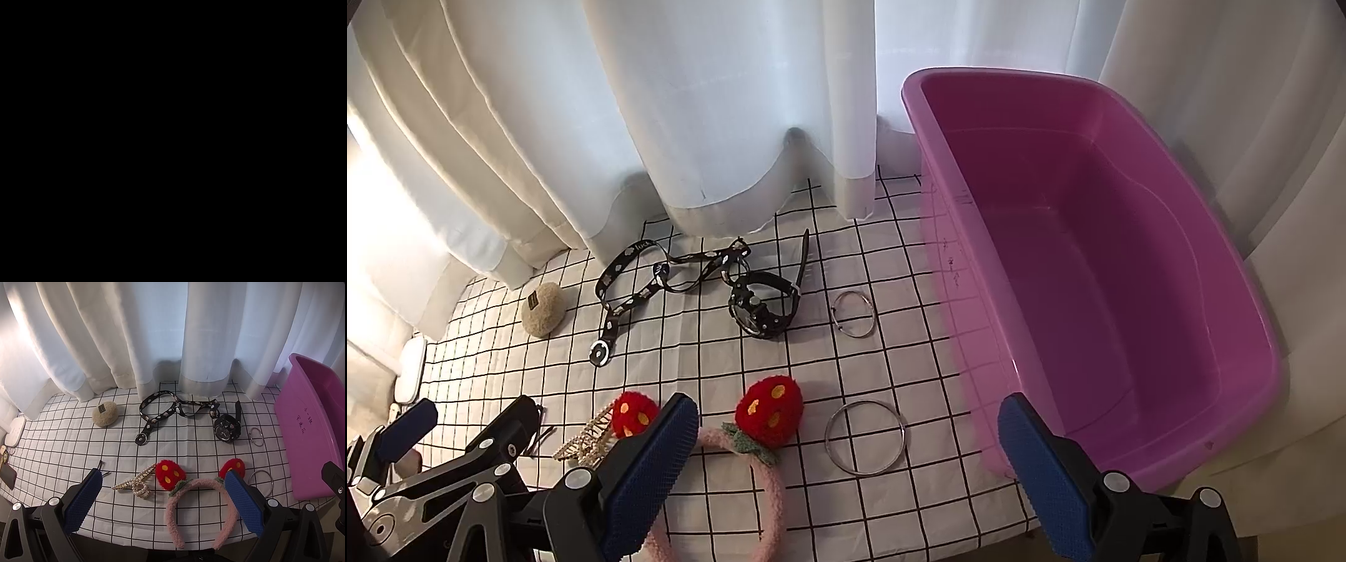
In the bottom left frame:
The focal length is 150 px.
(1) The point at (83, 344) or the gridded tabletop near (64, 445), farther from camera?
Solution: The gridded tabletop near (64, 445).
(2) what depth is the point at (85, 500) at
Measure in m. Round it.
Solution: ~0.08 metres.
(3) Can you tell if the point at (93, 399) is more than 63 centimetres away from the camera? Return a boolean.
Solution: False
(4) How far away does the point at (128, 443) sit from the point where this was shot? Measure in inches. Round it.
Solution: ~14 inches.
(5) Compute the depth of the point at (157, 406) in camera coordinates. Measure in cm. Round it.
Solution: ~42 centimetres.
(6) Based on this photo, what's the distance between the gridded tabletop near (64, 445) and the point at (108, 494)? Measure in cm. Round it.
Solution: ~21 centimetres.
